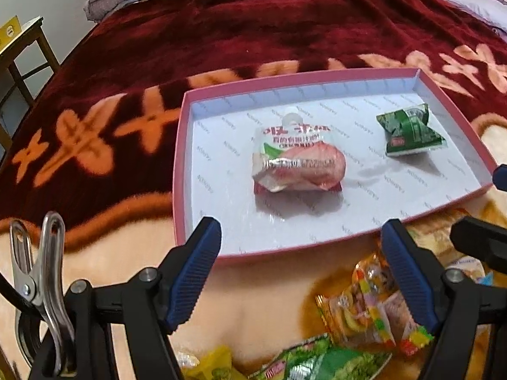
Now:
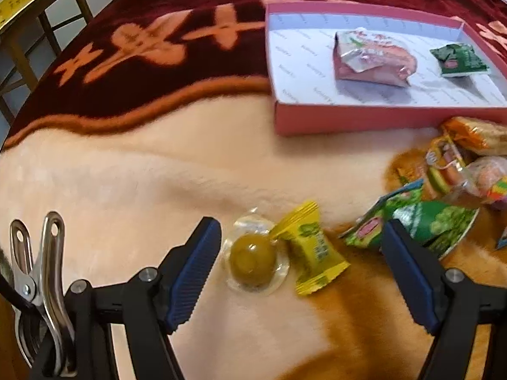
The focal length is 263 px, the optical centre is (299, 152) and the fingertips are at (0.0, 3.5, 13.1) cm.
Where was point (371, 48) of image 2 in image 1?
[288, 157]
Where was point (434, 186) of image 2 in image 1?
[346, 326]
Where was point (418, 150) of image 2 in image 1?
[345, 269]
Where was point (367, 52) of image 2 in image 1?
[281, 165]
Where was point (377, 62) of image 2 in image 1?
[295, 176]
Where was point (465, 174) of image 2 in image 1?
[382, 312]
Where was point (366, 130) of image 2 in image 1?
[285, 257]
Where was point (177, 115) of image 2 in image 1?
[109, 240]
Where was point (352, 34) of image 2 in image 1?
[269, 135]
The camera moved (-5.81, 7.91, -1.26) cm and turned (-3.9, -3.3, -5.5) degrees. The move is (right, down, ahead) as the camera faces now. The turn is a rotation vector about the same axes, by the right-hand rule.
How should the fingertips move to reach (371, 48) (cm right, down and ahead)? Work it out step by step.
Same point in image 1: (288, 157)
Lens distortion: too large to triangulate
Depth by eye ~ 20.6 cm
Right of the camera ~ 6.1 cm
Down from the camera ~ -8.9 cm
Offset = (right, down, depth) - fingertips = (6.1, -8.9, 20.6) - (0.0, 3.5, 13.1) = (6.1, -12.4, 7.5) cm
Between the fingers? no
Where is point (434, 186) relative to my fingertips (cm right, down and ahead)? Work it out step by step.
Same point in image 1: (346, 326)
Lens distortion: too large to triangulate
Depth by eye ~ 14.9 cm
Right of the camera ~ 8.5 cm
Down from the camera ~ 2.1 cm
Offset = (right, down, depth) - fingertips = (8.5, 2.1, 14.9) - (0.0, 3.5, 13.1) = (8.5, -1.4, 1.8) cm
Between the fingers? no
